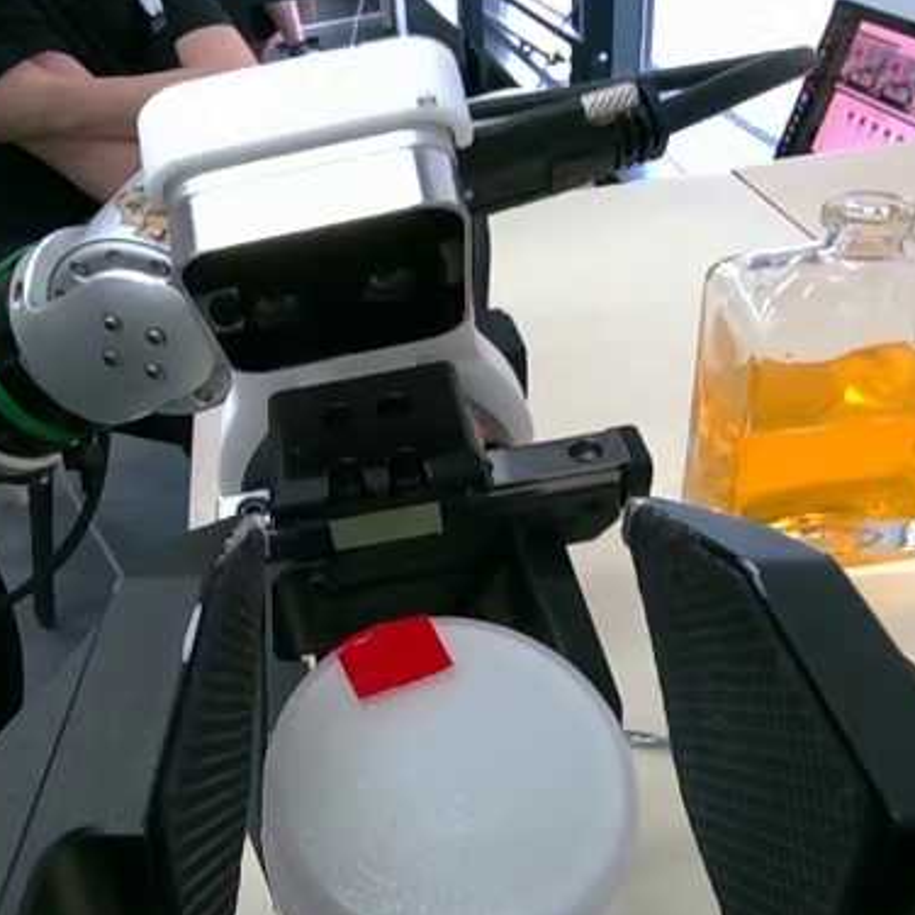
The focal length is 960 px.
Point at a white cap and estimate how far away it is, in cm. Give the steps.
Location: (451, 828)
Edge pixels: (264, 835), (636, 835)
Size in pixels = 636 − 264 = 372 px
Real size ≈ 3.6 cm
Depth = focal length × real size / size in pixels = 960 × 3.6 / 372 = 9.3 cm
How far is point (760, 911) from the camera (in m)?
0.074
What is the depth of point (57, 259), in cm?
25.8
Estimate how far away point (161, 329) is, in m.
0.246
